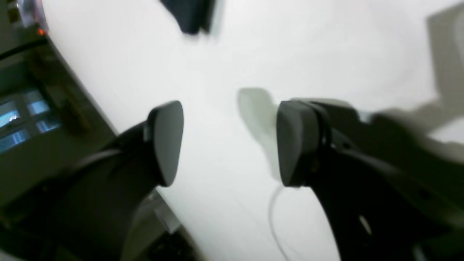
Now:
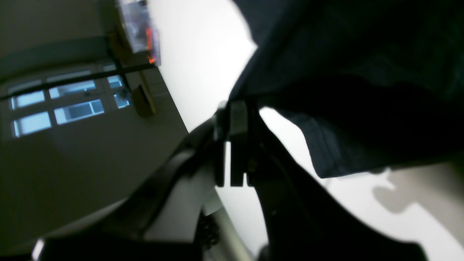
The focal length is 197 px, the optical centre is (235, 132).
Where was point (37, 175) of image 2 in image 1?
out of view
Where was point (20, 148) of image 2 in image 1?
out of view
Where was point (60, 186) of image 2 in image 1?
out of view
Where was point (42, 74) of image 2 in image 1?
out of view
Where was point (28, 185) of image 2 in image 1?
out of view
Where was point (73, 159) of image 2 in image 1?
out of view
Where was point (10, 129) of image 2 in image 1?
out of view
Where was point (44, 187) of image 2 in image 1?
out of view
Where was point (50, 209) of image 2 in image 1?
out of view
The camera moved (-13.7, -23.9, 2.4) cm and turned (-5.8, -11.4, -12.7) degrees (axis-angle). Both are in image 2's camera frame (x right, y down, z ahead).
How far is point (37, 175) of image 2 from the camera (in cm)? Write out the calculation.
Match in image 1: out of view, so can't triangulate
Depth ≈ 175.0 cm
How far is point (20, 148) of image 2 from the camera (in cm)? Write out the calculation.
Match in image 1: out of view, so can't triangulate
Depth ≈ 179.8 cm
